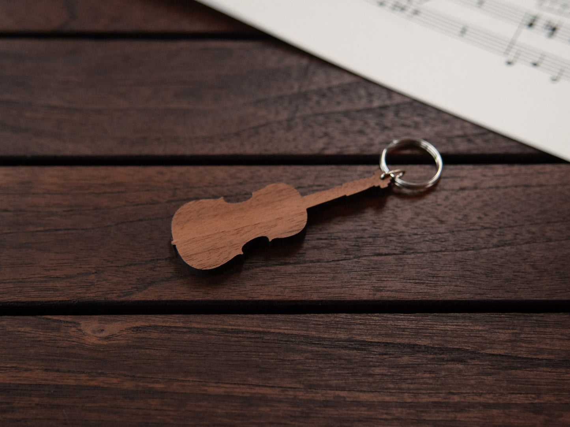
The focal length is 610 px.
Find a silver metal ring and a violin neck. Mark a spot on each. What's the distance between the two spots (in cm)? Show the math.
Silver metal ring: at (414, 144), depth ≈ 24.3 cm
Violin neck: at (346, 190), depth ≈ 22.5 cm
Gap in the image plane ≈ 3.5 cm
Depth gap = 24.3 − 22.5 = 1.8 cm
Total distance = √(gap in the image plane² + depth gap²) = √(3.5² + 1.8²) = 3.9 cm
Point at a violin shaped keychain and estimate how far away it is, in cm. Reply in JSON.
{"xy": [270, 214], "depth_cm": 22.0}
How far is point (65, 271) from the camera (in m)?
0.215
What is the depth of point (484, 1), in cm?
28.3
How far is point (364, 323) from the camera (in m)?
0.208
